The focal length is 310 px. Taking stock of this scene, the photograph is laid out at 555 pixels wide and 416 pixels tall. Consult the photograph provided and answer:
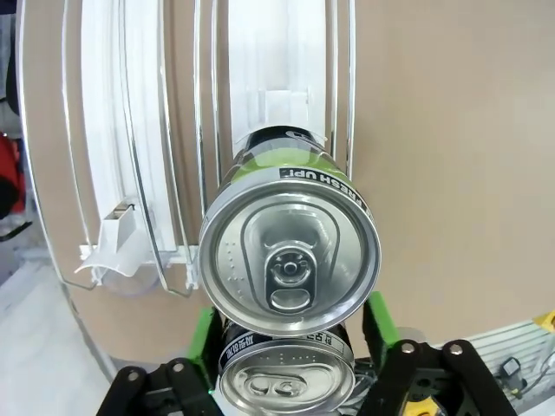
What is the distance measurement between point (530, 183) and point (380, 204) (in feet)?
0.540

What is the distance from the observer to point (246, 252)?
0.091 metres

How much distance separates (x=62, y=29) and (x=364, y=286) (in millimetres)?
280

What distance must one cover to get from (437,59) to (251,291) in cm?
21.7

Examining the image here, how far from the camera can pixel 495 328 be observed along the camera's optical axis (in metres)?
0.314

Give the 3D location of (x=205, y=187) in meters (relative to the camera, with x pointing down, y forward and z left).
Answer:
(-0.028, 0.229, 0.059)

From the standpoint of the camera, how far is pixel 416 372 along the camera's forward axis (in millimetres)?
94

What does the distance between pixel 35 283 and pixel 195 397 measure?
1560 millimetres

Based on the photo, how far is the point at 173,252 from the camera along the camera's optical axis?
24.8cm

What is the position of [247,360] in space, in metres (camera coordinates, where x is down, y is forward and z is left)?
(0.051, 0.110, 0.014)

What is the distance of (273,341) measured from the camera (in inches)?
4.27

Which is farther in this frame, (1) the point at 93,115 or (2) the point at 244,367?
(1) the point at 93,115

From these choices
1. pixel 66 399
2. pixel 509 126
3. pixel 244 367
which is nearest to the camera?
pixel 244 367

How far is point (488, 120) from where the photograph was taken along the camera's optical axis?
21.4 centimetres

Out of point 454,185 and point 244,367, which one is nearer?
point 244,367

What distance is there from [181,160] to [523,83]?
298 mm

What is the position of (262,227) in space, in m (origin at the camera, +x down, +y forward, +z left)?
(0.001, 0.088, 0.006)

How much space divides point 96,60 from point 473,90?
0.293 metres

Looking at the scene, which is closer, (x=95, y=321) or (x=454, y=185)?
(x=454, y=185)

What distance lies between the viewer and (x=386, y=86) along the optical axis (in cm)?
20.5

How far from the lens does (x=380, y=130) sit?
218 mm

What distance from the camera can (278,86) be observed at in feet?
0.653

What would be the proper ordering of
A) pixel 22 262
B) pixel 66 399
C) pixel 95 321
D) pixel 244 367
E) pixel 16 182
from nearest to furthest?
pixel 244 367 < pixel 95 321 < pixel 16 182 < pixel 66 399 < pixel 22 262
